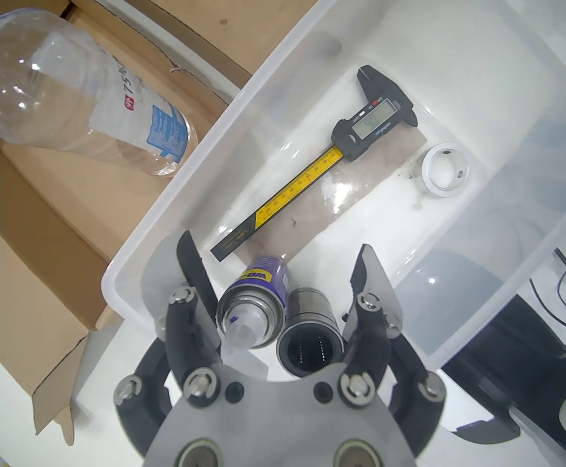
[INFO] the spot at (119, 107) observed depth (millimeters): 117
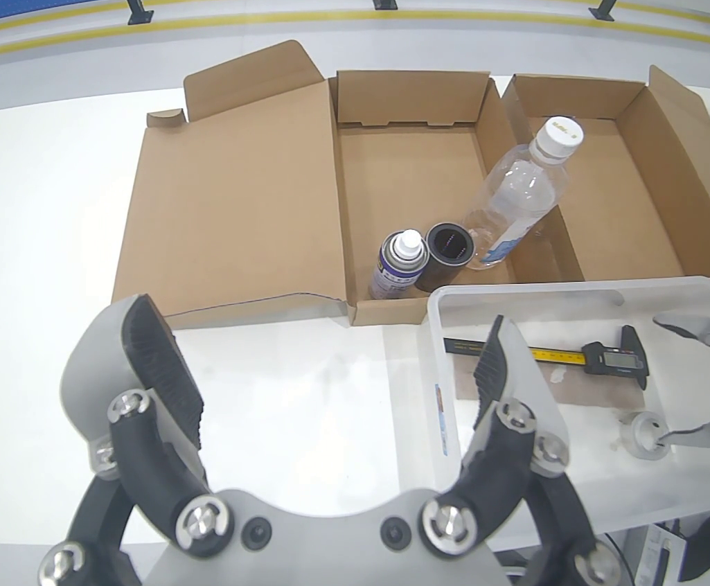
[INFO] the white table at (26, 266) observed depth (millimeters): 362
